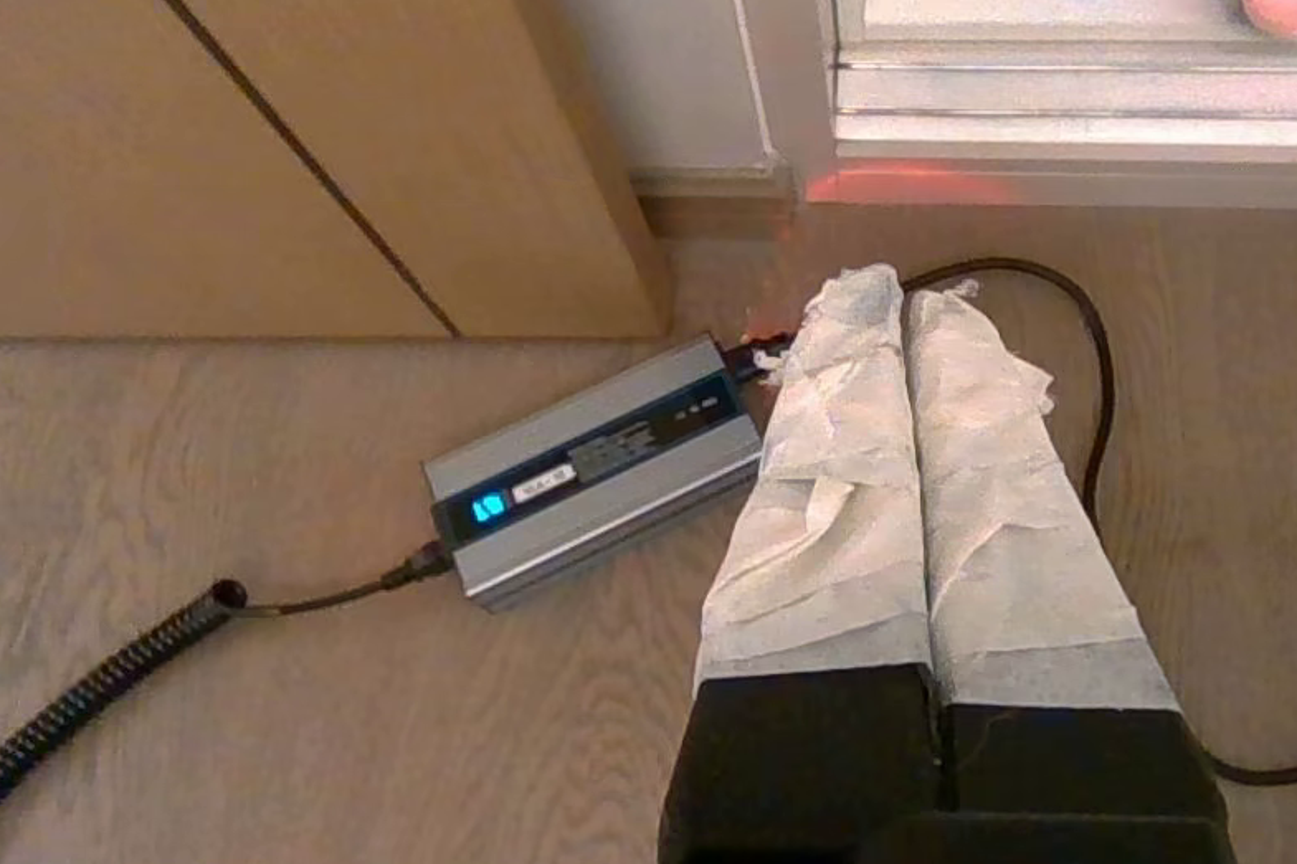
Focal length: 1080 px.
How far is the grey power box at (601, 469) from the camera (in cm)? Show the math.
Actual span: about 21.6 cm
Edge pixels: (443, 543), (742, 405)
Apparent span = sqrt((742 - 443)^2 + (543 - 405)^2) = 329 px
Depth = focal length * actual span / apparent span = 1080 * 21.6 / 329 = 70.9 cm
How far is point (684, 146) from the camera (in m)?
0.781
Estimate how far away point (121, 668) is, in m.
0.721
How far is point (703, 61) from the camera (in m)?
0.700
